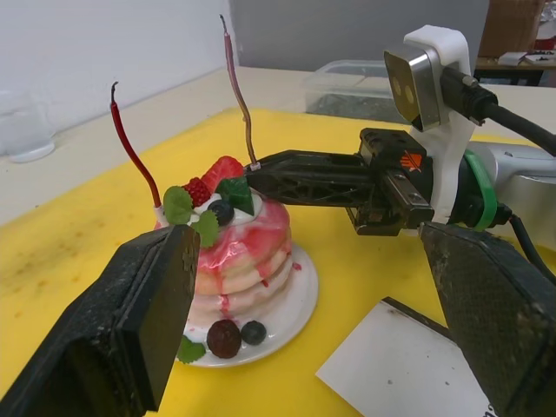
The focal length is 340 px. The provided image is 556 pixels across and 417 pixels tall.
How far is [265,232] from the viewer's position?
0.189m

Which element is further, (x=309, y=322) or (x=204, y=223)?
(x=309, y=322)

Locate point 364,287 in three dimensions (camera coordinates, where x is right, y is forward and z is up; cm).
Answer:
(6.0, 23.2, -5.3)

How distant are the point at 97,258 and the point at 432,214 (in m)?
0.263

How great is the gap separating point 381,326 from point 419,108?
0.124 meters

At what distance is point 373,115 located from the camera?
0.464m

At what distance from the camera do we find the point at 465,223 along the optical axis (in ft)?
0.650

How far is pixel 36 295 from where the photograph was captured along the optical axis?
0.262 meters

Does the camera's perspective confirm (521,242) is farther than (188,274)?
Yes

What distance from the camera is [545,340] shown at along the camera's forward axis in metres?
0.055

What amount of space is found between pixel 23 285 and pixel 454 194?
1.049 ft

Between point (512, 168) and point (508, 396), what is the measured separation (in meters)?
0.172

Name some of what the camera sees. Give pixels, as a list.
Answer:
- darker candle (236, 91)
- red candle (133, 148)

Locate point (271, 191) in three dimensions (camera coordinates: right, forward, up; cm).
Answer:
(-0.2, 19.9, 1.0)

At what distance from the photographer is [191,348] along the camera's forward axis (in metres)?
0.190

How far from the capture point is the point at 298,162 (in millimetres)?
199

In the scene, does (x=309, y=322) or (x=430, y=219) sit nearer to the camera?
(x=430, y=219)

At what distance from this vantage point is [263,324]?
0.658ft
